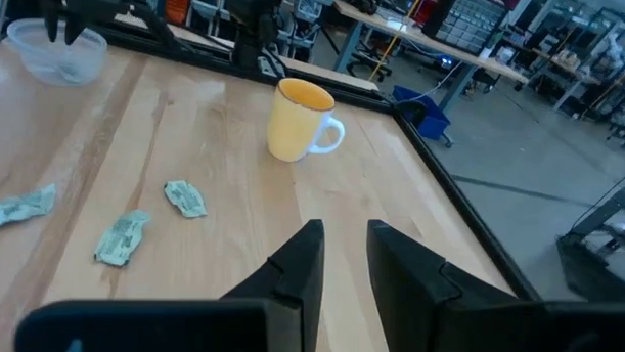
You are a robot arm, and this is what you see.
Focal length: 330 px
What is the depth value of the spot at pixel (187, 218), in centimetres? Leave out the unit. 35.9
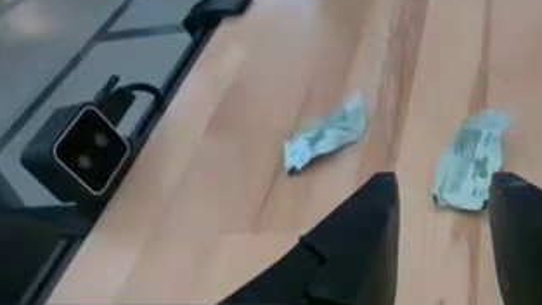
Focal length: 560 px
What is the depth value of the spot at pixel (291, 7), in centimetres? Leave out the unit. 46.6
